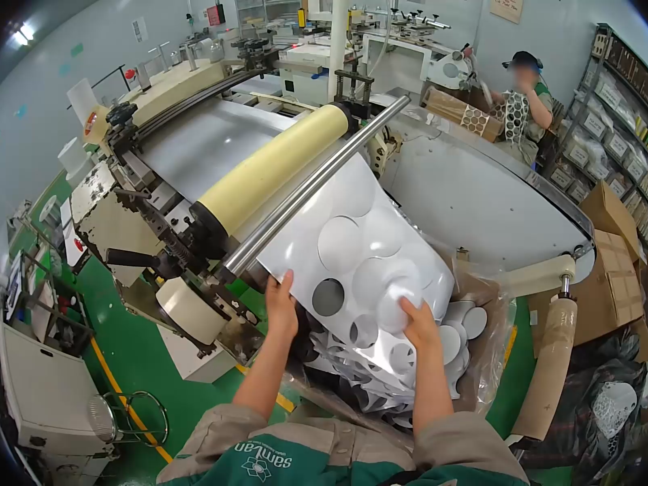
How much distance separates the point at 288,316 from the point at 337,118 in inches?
16.39

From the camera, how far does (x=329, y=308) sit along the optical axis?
2.580 ft

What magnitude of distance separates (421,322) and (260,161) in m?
0.41

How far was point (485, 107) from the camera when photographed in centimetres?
140.6

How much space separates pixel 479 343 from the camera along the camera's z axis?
2.148ft

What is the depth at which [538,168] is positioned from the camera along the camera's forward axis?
1.70 meters

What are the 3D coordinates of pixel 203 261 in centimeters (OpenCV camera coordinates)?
(-19.2, 2.9, 36.6)

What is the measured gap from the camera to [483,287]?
67.9 cm

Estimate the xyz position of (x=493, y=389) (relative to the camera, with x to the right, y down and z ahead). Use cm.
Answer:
(45.8, 40.2, 47.5)

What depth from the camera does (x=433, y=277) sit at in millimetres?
654

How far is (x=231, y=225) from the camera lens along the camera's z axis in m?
0.39

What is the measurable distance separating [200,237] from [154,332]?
1796 mm

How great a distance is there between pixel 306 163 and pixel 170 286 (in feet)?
1.13

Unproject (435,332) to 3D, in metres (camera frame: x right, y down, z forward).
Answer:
(0.208, 0.168, 0.412)

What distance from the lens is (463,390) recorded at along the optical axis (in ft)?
1.89

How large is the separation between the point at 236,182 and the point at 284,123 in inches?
13.06

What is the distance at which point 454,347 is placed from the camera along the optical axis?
22.64 inches

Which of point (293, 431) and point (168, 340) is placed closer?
point (293, 431)

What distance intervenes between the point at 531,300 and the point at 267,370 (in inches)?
71.94
